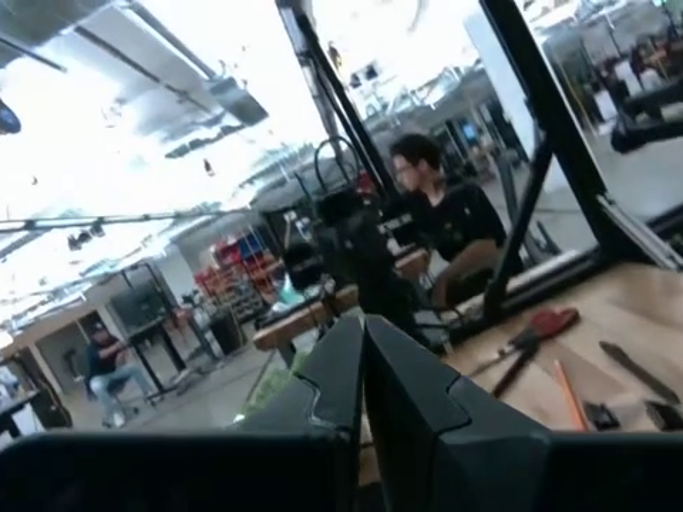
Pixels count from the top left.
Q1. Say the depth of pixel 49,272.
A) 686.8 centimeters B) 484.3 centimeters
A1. B

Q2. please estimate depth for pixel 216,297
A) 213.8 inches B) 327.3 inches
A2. A

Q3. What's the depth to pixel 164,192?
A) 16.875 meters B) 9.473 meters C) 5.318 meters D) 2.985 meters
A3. C

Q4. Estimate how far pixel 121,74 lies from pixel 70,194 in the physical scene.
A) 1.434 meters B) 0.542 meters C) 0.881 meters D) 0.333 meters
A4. A

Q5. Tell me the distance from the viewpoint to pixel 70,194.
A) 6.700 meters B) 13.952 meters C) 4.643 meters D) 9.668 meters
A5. C

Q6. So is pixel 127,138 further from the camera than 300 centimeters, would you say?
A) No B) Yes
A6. B

